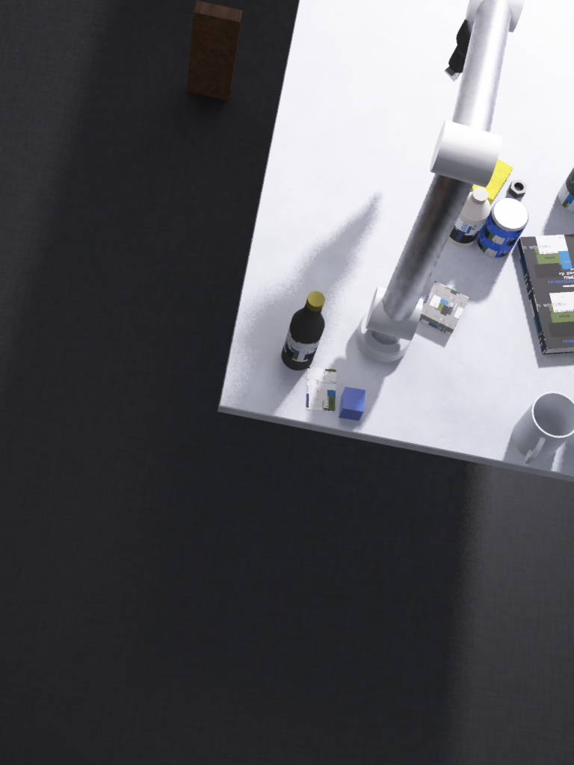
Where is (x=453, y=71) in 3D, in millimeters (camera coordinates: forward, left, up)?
(2235, -311, 582)

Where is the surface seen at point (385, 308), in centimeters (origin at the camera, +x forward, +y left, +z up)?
(213.5, -17.6, 13.1)

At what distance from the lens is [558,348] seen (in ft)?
7.520

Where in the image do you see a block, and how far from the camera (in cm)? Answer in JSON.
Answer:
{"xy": [352, 403], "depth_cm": 216.1}

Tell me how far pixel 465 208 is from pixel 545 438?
1.561 ft

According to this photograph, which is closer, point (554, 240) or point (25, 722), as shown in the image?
point (554, 240)

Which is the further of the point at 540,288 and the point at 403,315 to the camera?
the point at 540,288

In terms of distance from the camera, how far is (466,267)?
92.99 inches

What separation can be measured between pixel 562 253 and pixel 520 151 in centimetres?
26.4

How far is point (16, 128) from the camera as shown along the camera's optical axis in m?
3.448

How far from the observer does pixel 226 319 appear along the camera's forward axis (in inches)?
129.52

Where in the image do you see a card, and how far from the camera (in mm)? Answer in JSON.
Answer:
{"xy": [321, 389], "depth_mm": 2212}

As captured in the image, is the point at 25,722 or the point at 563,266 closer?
the point at 563,266

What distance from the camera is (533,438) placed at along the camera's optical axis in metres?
2.150

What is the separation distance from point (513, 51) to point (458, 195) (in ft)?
3.050

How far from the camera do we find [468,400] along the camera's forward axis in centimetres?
224.4

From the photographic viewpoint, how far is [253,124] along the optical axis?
3.562m

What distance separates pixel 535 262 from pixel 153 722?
140.3 cm

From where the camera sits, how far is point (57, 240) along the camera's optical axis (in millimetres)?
3319
